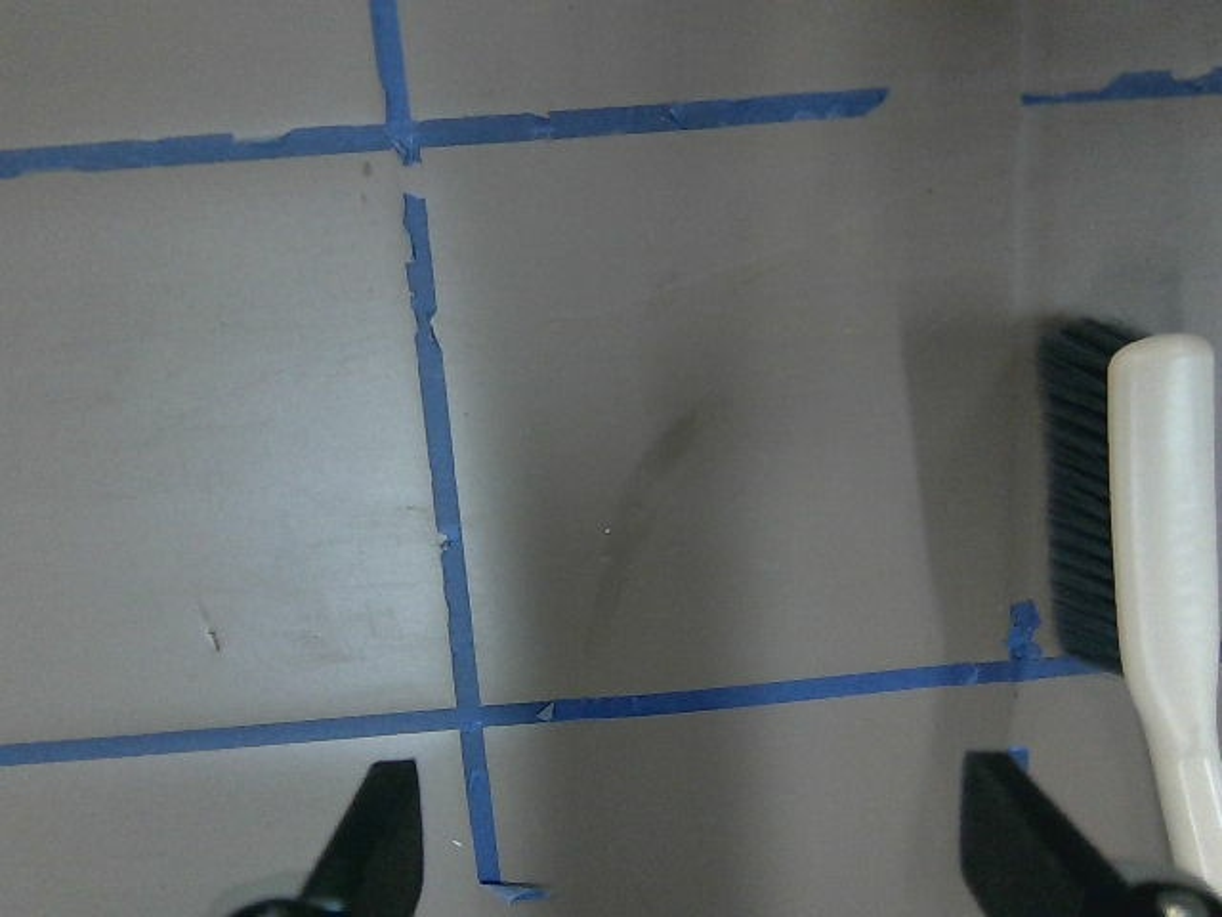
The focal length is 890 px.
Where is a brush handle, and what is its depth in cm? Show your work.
Pixel: (1159, 381)
Opposite edges: (1159, 337), (1170, 847)
Size in pixels = √((1170 - 1159)² + (847 - 337)²) = 510 px
Actual size ≈ 19.3 cm
Distance from the camera = focal length × actual size / size in pixels = 890 × 19.3 / 510 = 33.7 cm
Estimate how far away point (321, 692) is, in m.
0.38
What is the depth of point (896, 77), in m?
0.34
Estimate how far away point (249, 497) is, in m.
0.36
